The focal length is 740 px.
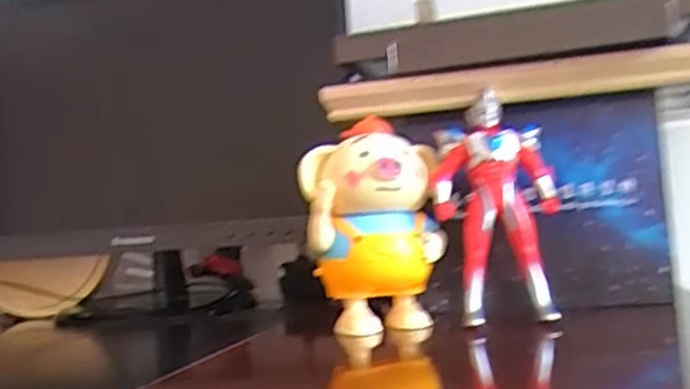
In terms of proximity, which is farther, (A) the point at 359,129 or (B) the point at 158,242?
(B) the point at 158,242

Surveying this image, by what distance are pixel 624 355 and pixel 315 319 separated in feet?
1.207

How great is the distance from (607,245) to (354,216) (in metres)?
0.208

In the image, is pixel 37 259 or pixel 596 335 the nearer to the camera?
pixel 596 335

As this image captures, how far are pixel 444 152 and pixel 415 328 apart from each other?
13.2 cm

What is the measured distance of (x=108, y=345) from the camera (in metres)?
0.784

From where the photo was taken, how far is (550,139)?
584 mm

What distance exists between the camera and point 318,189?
533mm

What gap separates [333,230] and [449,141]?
108 millimetres

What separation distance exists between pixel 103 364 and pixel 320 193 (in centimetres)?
50.3

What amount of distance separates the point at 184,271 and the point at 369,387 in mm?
389

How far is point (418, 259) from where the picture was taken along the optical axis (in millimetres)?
547

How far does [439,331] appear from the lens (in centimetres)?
61.0

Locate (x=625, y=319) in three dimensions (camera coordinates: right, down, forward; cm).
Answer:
(21.8, 9.7, 57.2)

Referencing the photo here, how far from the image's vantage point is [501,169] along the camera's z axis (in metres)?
0.539

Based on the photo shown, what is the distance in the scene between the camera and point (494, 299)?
62.7 centimetres

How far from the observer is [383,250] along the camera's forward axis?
539mm

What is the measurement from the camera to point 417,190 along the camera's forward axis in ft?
1.765

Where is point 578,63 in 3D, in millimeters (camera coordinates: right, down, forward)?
(173, -97, 546)

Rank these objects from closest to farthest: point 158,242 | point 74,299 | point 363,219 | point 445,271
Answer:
1. point 363,219
2. point 445,271
3. point 158,242
4. point 74,299

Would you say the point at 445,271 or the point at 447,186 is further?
the point at 445,271

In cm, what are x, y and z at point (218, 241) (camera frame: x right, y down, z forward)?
(-13.3, 4.9, 77.0)

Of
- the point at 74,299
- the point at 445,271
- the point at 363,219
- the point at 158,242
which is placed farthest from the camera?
the point at 74,299
